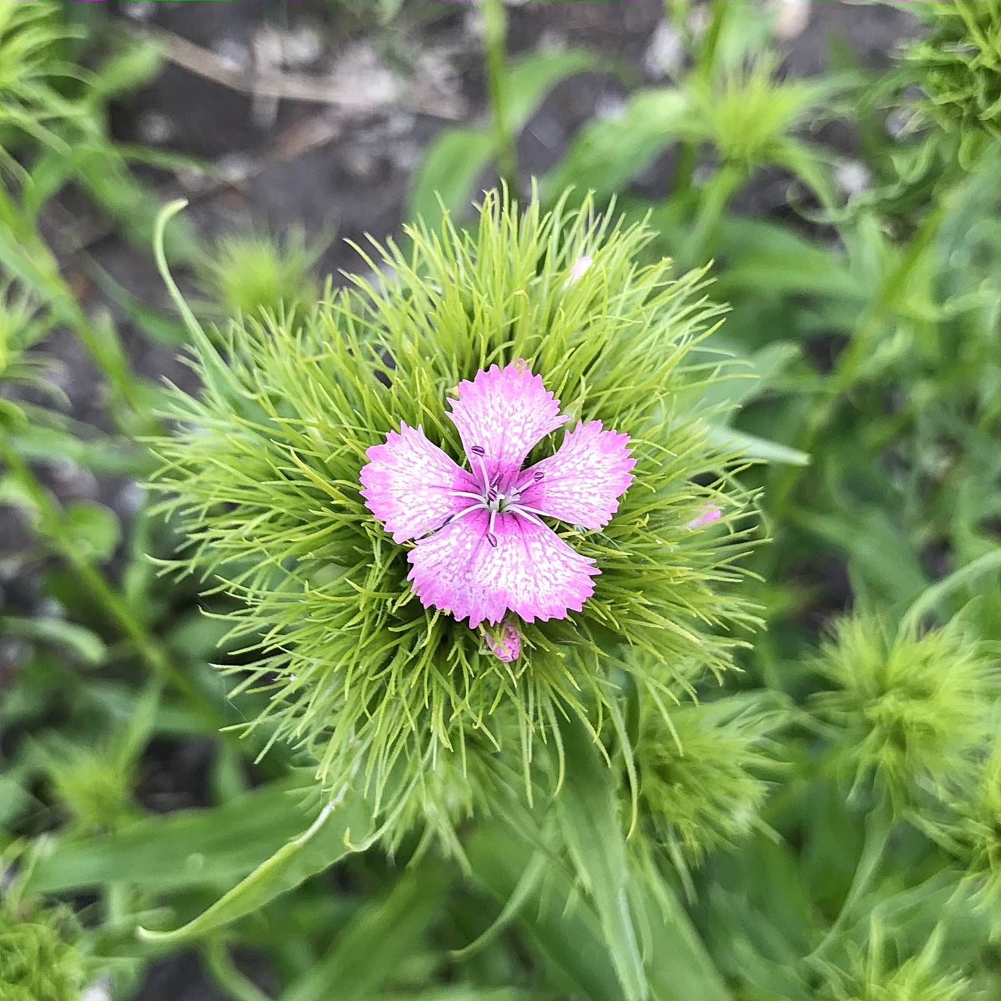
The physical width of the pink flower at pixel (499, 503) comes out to 0.021 m.
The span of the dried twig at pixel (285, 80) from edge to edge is 0.005 m.
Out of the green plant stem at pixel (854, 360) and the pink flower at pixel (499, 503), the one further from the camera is the green plant stem.
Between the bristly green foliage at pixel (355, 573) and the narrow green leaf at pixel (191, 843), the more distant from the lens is the narrow green leaf.
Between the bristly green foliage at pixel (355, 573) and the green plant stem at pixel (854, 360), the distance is 0.072 m.
